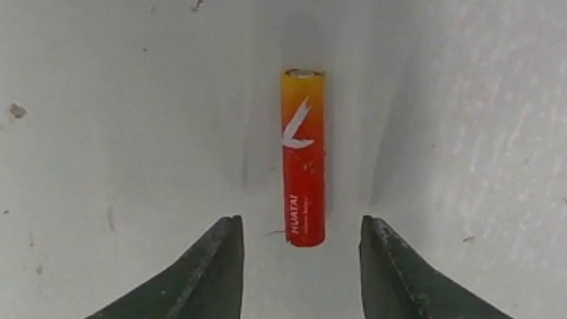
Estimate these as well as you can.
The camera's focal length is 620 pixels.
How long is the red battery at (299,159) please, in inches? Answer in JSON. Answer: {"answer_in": 1.7}
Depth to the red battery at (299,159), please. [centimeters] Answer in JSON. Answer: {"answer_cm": 14.3}
